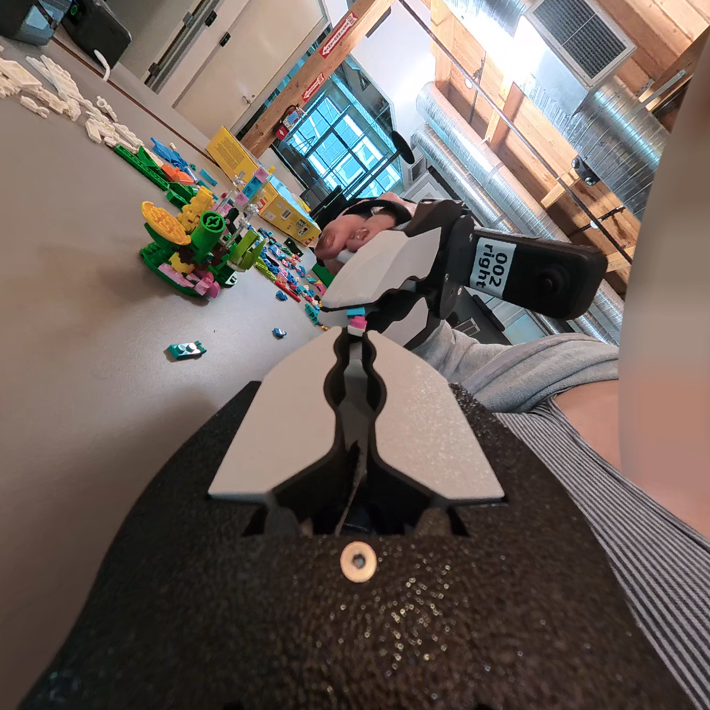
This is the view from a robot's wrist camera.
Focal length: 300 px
Find the distance between the spot at 664,558 and the camera.
6 in
Find the depth of the spot at 190,174.
16 in
which one closer to camera, the spot at 406,242 or the spot at 334,6?
the spot at 406,242
